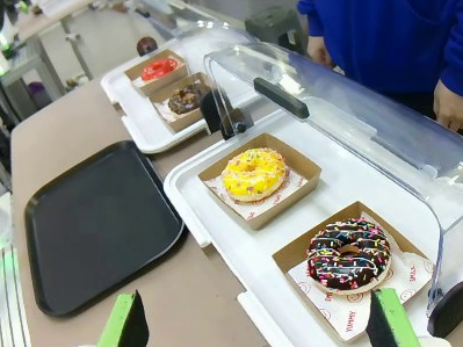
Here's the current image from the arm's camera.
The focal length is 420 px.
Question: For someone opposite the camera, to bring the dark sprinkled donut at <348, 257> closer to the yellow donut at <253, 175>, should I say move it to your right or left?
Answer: right

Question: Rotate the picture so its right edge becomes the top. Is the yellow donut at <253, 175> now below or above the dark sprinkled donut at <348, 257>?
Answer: below

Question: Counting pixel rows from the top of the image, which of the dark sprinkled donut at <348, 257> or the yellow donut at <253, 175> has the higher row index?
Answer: the dark sprinkled donut

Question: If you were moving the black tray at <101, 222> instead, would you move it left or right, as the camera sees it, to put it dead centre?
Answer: right

